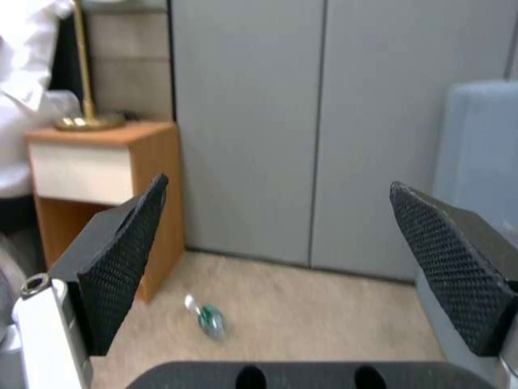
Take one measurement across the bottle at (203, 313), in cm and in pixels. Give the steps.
Actual size ~ 17.0 cm
Endpoints: (185, 295), (223, 333)
Size in the image = sqrt((223 - 185)**2 + (333 - 295)**2) = 54 px
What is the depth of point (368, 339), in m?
0.767
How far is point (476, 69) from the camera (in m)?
0.781
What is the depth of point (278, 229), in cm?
103.9
